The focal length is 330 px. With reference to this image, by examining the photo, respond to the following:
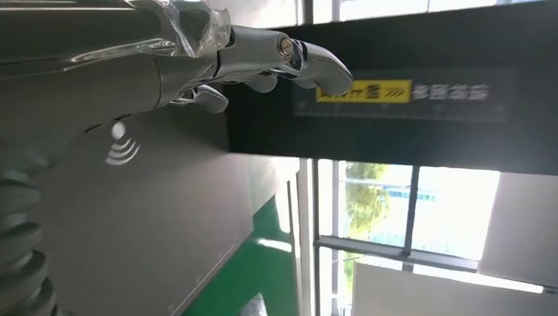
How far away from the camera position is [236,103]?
0.41 metres

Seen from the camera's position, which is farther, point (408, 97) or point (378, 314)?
point (378, 314)

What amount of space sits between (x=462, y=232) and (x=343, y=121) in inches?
105.30

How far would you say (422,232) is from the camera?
271.9 cm

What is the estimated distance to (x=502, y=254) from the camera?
88.21 inches

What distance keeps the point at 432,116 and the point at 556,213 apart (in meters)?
2.38

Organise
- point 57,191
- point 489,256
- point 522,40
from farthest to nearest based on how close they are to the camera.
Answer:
point 489,256 > point 522,40 > point 57,191

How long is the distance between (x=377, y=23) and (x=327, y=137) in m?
0.13

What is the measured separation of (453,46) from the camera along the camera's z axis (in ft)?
0.99

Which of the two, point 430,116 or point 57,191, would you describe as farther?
point 430,116

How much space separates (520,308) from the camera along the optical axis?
2.05 meters

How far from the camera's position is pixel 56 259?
0.21 metres

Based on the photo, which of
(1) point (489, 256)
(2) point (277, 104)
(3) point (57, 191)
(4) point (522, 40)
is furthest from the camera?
(1) point (489, 256)

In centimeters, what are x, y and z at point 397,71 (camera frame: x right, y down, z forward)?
(11.5, -8.4, 32.4)

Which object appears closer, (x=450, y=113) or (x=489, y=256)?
(x=450, y=113)

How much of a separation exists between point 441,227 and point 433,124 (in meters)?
2.65

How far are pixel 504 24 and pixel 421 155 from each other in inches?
5.16

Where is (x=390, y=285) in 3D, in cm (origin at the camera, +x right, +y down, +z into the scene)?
(81.2, 93.2, 237.5)

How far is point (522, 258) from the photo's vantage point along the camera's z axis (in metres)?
2.19

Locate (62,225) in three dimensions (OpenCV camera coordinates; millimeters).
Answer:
(-145, 45, 209)

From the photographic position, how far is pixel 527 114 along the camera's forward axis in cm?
29.5

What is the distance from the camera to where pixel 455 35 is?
0.30 metres

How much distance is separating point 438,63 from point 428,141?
7.5 cm
